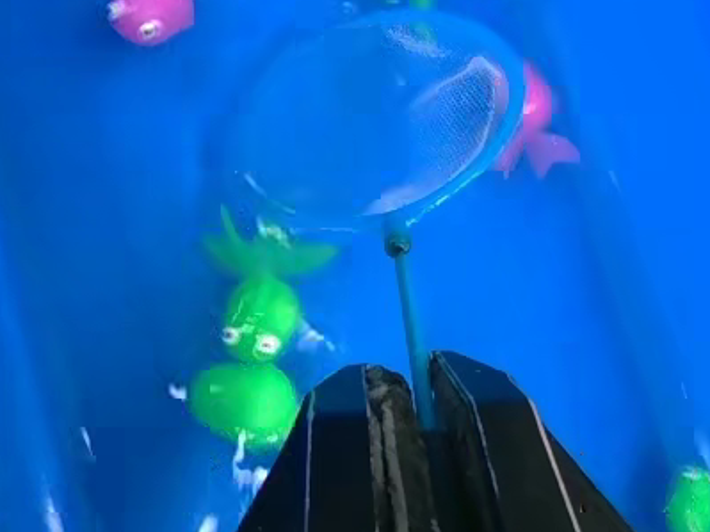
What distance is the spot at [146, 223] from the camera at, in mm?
168 mm

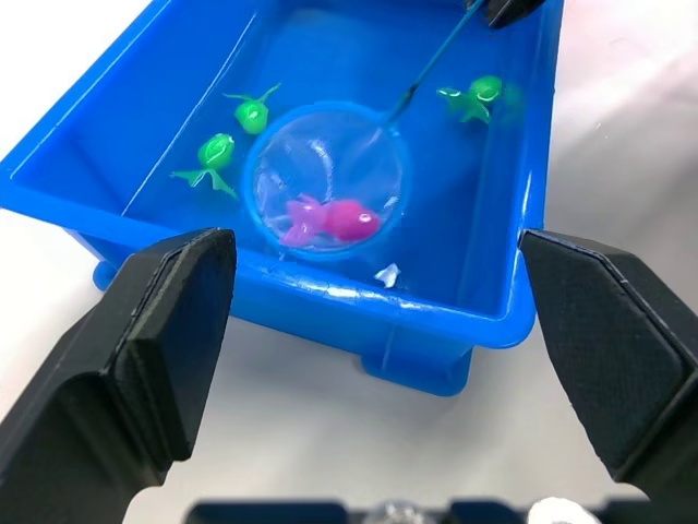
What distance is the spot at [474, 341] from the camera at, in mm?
133 mm

